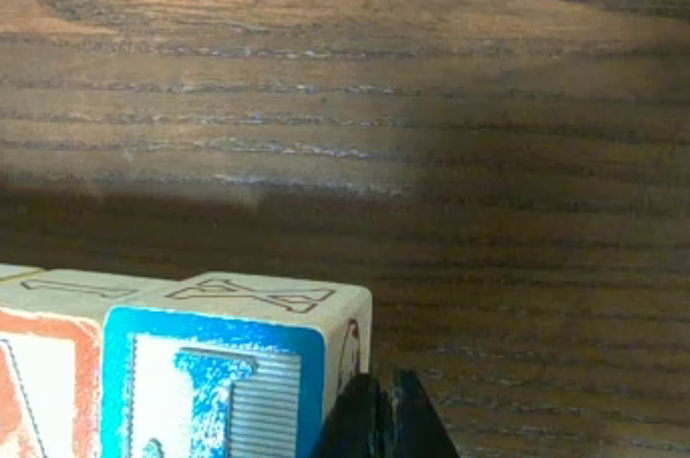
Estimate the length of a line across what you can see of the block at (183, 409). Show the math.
True size ≈ 2.9 cm
Opposite edges: (103, 406), (322, 416)
Size in pixels = √((322 − 103)² + (416 − 406)²) = 219 px
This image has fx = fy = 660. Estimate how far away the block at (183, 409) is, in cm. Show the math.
Distance from the camera = focal length × true size / size in pixels = 660 × 2.9 / 219 = 8.7 cm
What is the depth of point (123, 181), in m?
0.116
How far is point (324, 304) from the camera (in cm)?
9.1
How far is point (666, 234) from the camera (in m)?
0.098
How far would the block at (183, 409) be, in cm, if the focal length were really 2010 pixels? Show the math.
Distance from the camera = focal length × true size / size in pixels = 2010 × 2.9 / 219 = 26.6 cm
